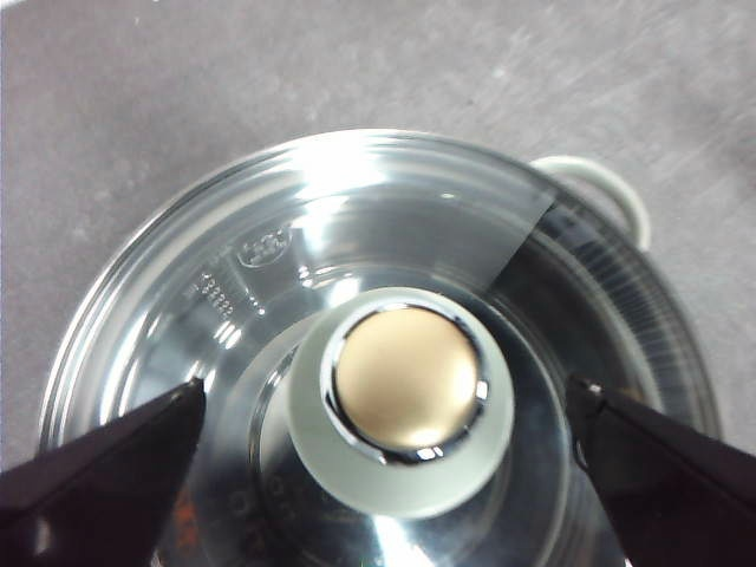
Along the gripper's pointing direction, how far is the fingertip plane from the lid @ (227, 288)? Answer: 4 in.
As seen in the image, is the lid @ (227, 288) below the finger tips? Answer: No.
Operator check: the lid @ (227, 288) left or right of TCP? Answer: Left.
